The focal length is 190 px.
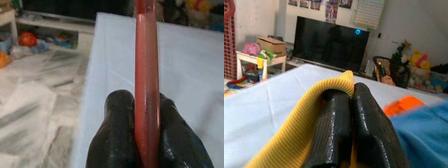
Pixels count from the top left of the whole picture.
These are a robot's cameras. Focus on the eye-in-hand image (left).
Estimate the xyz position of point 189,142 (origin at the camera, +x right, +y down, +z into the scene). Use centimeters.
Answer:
(2.5, 1.9, 5.9)

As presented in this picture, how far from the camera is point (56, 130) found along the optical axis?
1.192m

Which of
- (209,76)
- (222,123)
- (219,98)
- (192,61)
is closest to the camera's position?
(222,123)

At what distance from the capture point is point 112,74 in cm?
30.3

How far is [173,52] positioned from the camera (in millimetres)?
464

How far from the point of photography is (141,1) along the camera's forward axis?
0.252ft

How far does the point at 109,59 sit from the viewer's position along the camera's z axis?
0.357 m

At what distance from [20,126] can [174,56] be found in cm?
106.7

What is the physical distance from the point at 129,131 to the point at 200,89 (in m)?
0.273

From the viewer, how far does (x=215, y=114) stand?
24.2 cm

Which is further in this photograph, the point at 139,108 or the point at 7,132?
the point at 7,132

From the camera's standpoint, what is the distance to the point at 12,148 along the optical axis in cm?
103.7

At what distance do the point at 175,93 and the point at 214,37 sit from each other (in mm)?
563

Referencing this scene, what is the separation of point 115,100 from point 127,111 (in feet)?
0.034

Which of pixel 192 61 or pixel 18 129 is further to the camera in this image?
pixel 18 129

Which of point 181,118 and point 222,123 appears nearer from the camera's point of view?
point 181,118

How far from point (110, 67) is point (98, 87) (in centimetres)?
7.6

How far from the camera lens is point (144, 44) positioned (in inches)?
2.93

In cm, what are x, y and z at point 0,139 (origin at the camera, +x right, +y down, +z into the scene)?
(-60.3, 30.3, 107.9)

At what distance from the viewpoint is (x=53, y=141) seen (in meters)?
1.109

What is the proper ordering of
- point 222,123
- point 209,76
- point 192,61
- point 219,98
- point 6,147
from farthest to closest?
point 6,147 > point 192,61 > point 209,76 > point 219,98 > point 222,123

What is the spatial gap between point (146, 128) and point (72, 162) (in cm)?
11.9

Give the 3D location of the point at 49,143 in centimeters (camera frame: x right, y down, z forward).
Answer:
(-35.1, 33.6, 109.4)
